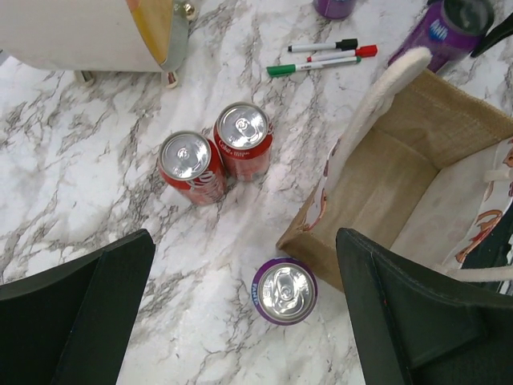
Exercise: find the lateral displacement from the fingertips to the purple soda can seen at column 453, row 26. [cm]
Maybe 20.1 cm to the right.
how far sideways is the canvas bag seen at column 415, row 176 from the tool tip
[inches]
I'd say 8.9 in to the right.
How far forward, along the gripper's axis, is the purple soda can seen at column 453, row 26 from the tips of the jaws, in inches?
9.6 in forward.
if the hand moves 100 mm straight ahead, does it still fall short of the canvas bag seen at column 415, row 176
yes
